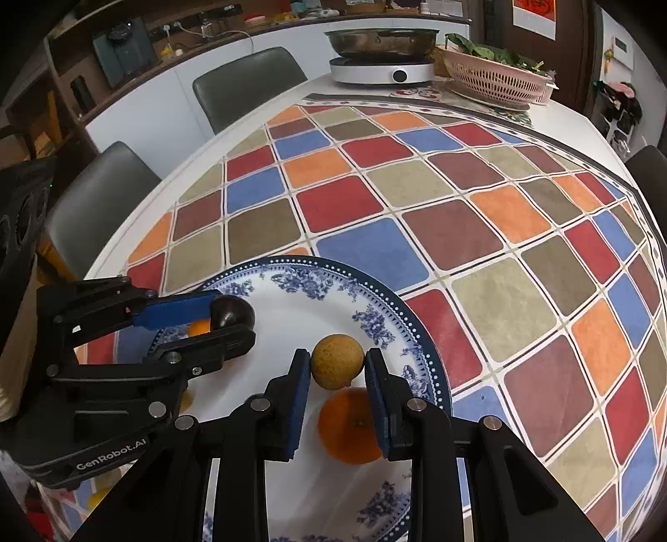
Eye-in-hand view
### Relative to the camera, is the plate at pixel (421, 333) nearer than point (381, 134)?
Yep.

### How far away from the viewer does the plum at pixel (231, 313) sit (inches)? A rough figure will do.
Approximately 5 inches.

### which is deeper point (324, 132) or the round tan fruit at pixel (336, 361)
Point (324, 132) is further.

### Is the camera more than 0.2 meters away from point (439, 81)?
Yep.

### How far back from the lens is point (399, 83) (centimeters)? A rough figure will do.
Roughly 38 centimeters.

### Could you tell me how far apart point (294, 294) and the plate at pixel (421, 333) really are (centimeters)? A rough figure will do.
Best guess: 9 centimeters.

